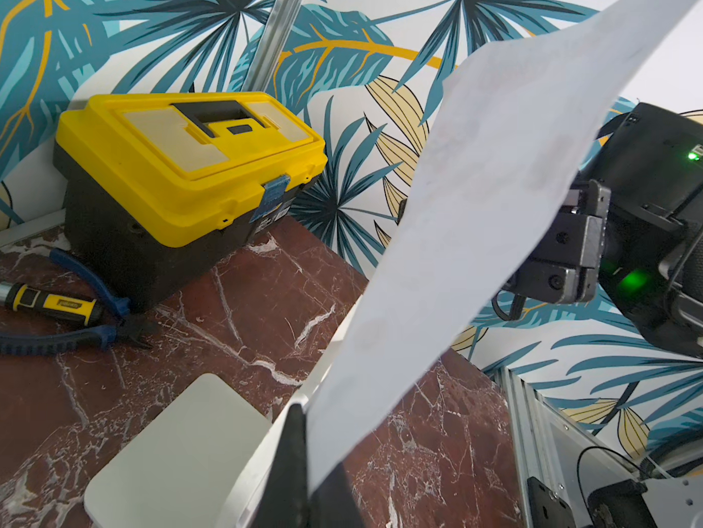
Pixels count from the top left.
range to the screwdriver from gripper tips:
0.35 m
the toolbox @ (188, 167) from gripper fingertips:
0.28 m
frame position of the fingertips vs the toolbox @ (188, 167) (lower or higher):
lower
